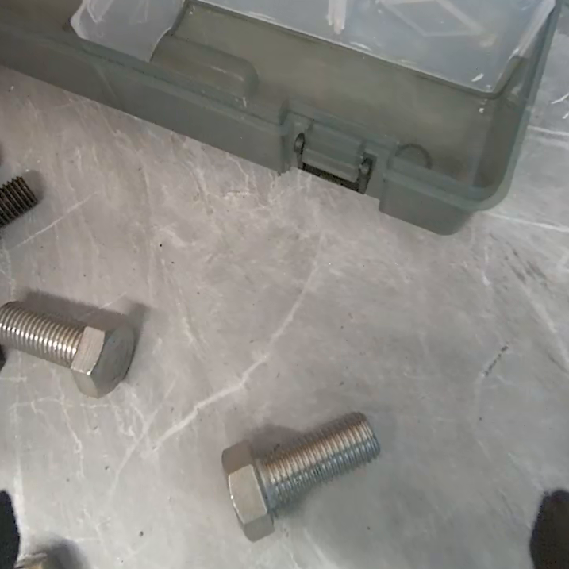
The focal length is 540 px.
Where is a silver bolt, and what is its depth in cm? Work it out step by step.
Pixel: (300, 469)
Endpoints: (231, 499), (372, 429)
Size in pixels = sqrt((372 - 231)^2 + (499 - 429)^2) = 157 px
Actual size: about 4.9 cm
Depth = focal length * actual size / size in pixels = 540 * 4.9 / 157 = 16.9 cm
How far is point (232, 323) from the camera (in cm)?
20.3
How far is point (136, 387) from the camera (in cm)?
19.8
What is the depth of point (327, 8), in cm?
21.6
